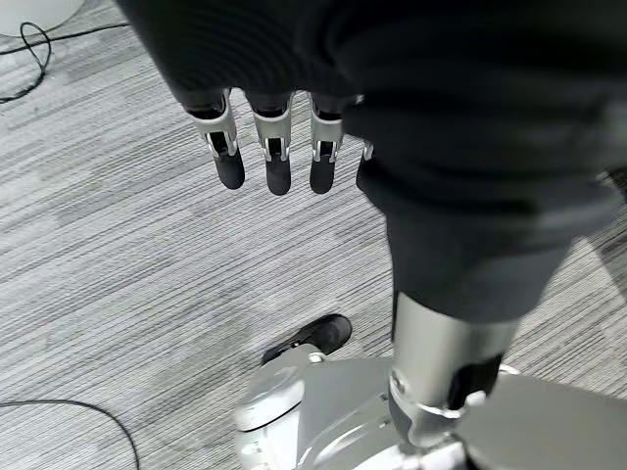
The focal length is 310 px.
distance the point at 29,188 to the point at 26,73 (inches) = 10.7
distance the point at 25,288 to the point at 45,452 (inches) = 11.9
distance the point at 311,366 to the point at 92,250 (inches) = 22.1
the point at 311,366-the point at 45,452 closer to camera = point at 311,366
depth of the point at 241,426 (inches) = 9.3
